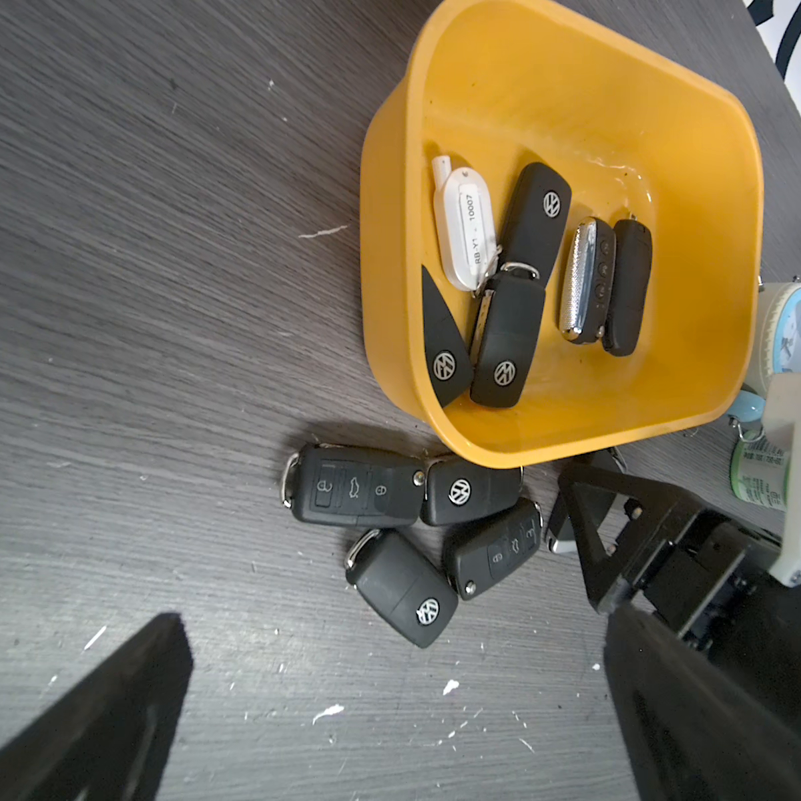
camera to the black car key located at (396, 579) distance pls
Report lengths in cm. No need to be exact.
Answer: approx. 22 centimetres
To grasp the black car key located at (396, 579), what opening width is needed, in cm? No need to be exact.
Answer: approx. 3 centimetres
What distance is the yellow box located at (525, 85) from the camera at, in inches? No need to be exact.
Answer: approx. 8 inches
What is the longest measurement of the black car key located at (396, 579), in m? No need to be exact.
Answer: approx. 0.06 metres
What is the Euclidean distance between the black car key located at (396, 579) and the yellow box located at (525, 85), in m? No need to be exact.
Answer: approx. 0.23 metres
